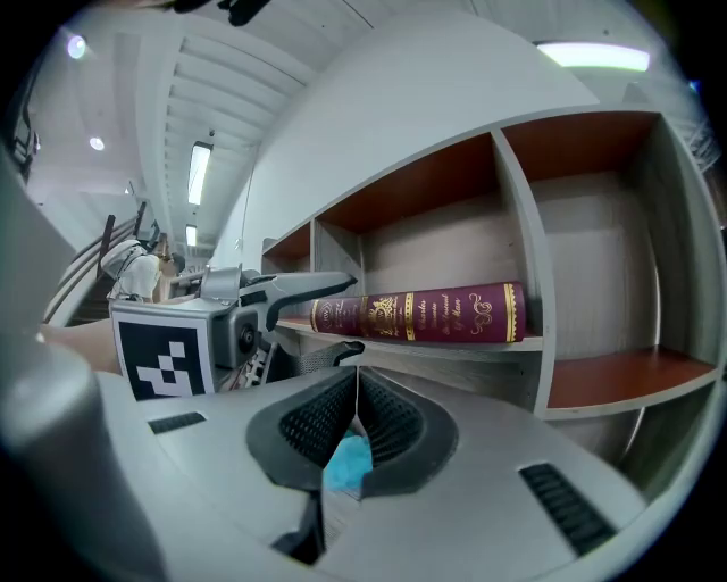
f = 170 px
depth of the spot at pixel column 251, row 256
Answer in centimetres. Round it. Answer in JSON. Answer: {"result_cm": 106}
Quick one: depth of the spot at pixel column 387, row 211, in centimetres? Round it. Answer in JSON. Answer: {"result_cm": 30}
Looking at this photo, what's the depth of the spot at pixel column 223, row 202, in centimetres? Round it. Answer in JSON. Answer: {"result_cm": 234}
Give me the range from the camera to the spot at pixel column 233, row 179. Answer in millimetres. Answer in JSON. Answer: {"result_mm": 1910}
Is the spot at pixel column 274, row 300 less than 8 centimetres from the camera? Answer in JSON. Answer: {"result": false}
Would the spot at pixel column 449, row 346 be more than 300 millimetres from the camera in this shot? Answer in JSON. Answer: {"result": false}
